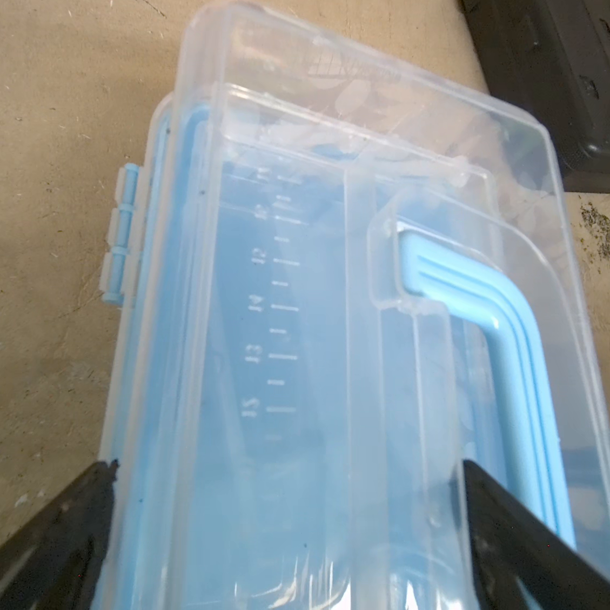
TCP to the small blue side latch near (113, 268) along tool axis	5.1 cm.
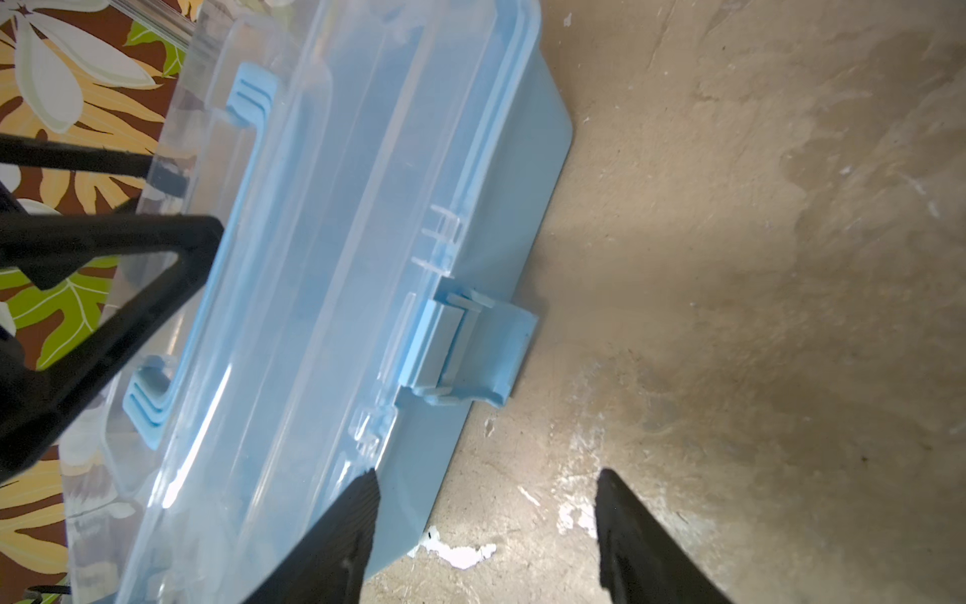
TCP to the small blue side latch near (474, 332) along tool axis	5.4 cm.
